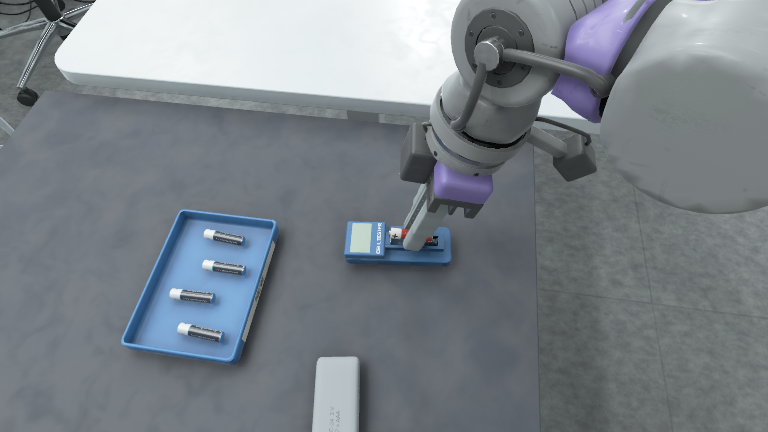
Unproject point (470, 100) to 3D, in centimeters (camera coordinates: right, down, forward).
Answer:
(4.8, -6.4, 25.2)

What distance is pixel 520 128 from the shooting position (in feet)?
0.951

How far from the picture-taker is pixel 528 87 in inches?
9.37

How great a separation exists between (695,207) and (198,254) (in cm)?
43.9

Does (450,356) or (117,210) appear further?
(117,210)

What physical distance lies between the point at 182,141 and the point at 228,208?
12.6 cm

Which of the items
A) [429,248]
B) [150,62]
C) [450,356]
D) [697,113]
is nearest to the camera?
[697,113]

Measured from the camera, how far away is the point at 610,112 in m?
0.209

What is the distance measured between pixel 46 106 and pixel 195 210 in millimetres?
290

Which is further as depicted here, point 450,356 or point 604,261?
point 604,261

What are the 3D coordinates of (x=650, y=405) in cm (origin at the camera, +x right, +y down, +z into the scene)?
(62.0, 44.1, 106.4)

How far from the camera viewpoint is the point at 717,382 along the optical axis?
42.80 inches

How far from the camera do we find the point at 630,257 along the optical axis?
126.3 cm

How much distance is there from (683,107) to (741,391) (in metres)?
1.234

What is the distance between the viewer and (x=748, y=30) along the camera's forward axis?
16.8 centimetres

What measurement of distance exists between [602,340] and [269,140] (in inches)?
38.84

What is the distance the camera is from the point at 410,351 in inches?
16.87

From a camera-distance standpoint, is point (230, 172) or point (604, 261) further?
point (604, 261)

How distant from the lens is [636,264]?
49.27 inches

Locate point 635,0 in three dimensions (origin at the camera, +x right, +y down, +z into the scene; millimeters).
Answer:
(115, -98, 209)

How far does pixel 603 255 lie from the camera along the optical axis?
4.160 ft

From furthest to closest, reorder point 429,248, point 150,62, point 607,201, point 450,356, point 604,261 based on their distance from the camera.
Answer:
point 607,201 → point 604,261 → point 150,62 → point 429,248 → point 450,356

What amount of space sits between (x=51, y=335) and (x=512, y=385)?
17.39 inches
